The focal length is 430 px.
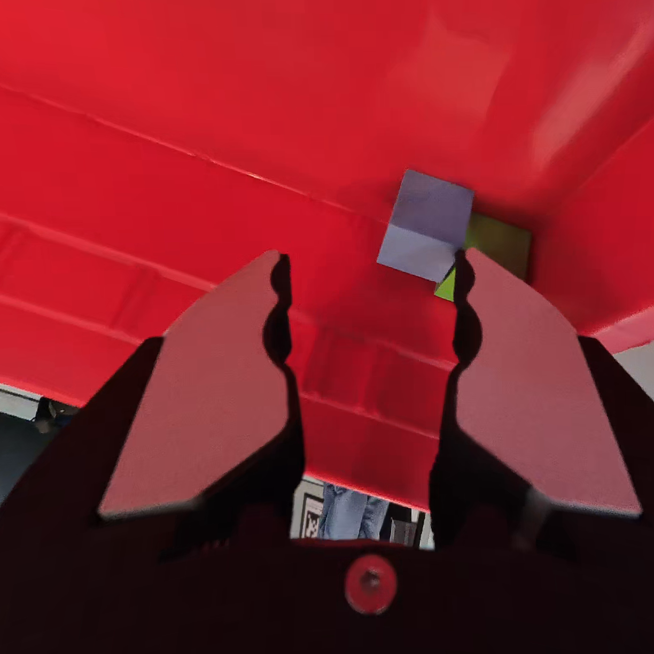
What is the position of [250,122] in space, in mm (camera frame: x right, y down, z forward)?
(-25, -72, 147)

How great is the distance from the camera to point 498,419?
0.236 ft

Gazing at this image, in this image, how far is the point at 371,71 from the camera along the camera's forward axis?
0.369 feet

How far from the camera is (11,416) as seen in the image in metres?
3.354

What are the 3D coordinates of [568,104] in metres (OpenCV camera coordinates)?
(0.064, -0.059, 0.100)

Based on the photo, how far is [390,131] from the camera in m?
0.130

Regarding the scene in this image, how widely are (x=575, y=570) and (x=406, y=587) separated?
2.0 cm

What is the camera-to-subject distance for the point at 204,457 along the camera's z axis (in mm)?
72

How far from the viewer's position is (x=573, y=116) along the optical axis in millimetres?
103

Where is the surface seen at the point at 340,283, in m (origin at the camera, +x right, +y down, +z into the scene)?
(0.007, -0.019, 0.169)

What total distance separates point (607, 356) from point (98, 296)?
15.6cm

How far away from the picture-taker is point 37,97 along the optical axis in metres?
0.175

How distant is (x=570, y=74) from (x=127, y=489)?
12.5 centimetres

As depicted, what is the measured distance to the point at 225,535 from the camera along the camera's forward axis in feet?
0.237

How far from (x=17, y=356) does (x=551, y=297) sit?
0.173 m

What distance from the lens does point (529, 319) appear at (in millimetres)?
91
